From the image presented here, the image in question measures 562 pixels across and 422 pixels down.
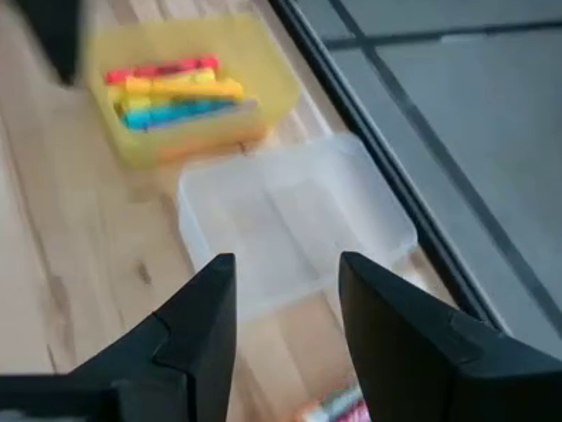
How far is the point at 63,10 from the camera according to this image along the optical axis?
22.4 cm

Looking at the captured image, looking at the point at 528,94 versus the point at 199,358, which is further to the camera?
the point at 528,94

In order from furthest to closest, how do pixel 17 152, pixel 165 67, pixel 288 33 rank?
1. pixel 288 33
2. pixel 165 67
3. pixel 17 152

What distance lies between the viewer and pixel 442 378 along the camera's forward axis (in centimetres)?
6.8

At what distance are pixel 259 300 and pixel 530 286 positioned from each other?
1.590 meters

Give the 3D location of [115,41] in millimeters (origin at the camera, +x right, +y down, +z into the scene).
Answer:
(-160, -164, 435)

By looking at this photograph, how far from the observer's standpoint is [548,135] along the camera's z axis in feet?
7.246

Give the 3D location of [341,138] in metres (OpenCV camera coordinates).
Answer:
(0.056, -0.069, 0.444)

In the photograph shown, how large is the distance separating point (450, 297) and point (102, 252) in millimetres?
334

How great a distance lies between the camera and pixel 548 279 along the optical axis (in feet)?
5.729

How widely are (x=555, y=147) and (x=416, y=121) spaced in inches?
28.58

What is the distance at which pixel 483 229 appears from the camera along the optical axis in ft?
5.809

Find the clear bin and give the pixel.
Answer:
[291, 223]

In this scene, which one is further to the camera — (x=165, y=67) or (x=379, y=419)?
(x=165, y=67)

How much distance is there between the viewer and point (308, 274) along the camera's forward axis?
432 millimetres

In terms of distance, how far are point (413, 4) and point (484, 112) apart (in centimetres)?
73.7

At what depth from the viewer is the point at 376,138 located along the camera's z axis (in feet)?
1.734

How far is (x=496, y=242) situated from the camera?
5.766ft
